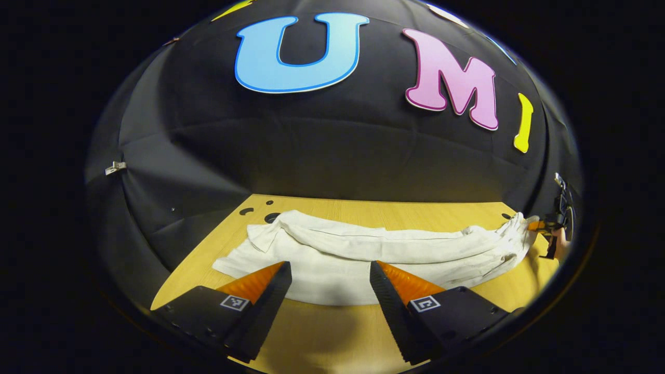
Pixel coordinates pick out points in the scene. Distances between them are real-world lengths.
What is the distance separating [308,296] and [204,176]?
52.4cm

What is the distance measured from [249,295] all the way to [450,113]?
1.613 feet

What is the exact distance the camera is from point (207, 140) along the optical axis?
0.373 meters

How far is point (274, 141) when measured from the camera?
384mm

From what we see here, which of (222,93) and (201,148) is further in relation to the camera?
(201,148)

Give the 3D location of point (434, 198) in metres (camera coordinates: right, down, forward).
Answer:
(0.333, 0.031, 0.472)

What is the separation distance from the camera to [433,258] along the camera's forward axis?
0.261m

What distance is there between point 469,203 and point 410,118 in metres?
0.450

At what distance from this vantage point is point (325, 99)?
305 mm

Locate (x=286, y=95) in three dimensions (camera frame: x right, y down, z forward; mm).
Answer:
(-102, -236, 299)

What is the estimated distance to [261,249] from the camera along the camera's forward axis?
11.38 inches

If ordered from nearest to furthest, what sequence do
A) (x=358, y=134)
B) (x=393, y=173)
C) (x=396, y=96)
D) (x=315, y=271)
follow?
(x=315, y=271) → (x=396, y=96) → (x=358, y=134) → (x=393, y=173)

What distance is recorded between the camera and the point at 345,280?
9.16 inches

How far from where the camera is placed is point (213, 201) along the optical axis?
1.611ft

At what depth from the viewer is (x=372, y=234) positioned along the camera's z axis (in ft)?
1.142

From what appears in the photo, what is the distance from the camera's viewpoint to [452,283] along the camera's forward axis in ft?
0.626

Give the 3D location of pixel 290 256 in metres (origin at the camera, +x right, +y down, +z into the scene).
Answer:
(-0.079, 0.141, 0.280)

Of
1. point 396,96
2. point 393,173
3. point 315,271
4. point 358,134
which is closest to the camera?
point 315,271

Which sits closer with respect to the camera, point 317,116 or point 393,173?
point 317,116

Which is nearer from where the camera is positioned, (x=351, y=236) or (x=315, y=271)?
(x=315, y=271)

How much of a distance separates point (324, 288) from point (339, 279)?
3.1 centimetres

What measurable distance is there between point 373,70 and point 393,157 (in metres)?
0.241

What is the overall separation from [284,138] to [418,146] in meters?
0.332
